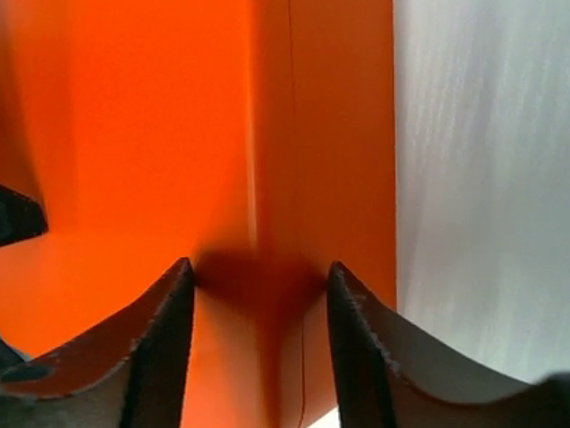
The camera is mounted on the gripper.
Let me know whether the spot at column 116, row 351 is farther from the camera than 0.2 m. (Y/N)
N.

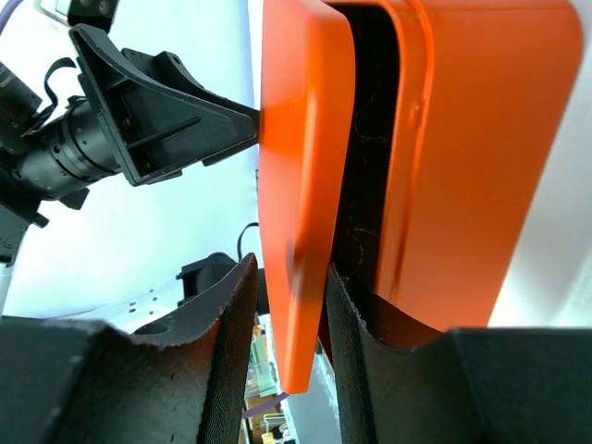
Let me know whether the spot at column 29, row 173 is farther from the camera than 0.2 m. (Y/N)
Y.

